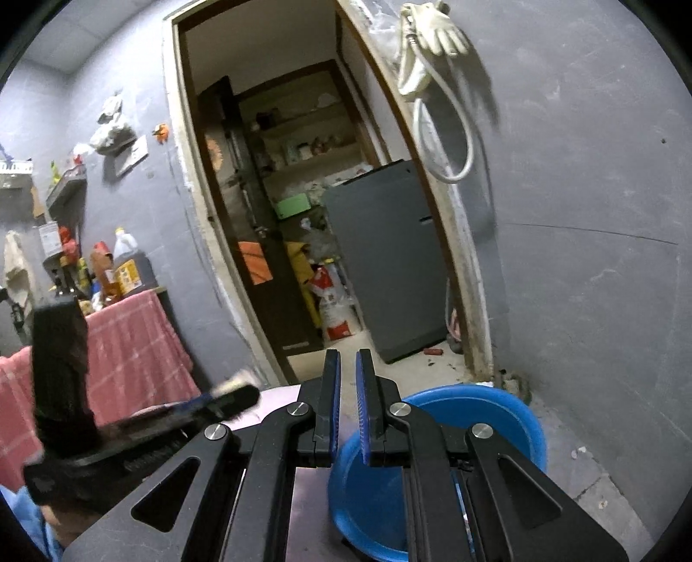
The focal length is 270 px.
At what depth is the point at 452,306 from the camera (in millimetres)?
1150

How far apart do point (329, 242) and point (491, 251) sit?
1.146 m

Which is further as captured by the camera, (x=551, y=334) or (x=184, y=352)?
(x=184, y=352)

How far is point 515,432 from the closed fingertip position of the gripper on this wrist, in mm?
289

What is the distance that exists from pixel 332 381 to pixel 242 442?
41 millimetres

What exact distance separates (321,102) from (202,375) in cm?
203.1

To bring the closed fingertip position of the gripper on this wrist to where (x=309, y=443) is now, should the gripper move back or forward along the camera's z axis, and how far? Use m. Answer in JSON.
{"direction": "back", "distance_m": 0.061}

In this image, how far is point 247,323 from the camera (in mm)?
798

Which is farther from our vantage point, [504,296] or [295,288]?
[295,288]

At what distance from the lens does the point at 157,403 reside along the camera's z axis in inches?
21.20

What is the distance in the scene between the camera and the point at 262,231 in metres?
1.551

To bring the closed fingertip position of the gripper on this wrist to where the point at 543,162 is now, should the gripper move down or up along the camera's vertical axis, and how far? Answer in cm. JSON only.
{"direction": "up", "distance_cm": 29.8}

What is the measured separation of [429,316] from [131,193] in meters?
1.341

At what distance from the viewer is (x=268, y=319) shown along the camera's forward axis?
92.1 cm

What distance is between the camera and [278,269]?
1.597 metres

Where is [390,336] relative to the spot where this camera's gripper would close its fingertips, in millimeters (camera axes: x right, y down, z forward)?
(216, 189, 1077)

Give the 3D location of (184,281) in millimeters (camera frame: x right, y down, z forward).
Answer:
(-515, -23, 753)

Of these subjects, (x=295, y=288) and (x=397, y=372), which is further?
(x=295, y=288)

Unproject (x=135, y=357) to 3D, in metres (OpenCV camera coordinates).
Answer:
(-0.546, 0.181, 0.524)

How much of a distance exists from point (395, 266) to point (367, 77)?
1.236m

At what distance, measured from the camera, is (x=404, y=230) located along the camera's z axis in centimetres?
109.9

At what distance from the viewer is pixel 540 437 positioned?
197 mm

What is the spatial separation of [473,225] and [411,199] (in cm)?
42.3

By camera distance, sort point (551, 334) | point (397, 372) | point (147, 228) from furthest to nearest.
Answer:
point (397, 372)
point (147, 228)
point (551, 334)

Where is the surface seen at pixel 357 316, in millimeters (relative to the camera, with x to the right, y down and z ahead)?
(91, 189, 1771)

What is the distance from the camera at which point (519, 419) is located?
0.246m

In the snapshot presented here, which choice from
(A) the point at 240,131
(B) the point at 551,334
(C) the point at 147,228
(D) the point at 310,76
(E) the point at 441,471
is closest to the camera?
(E) the point at 441,471
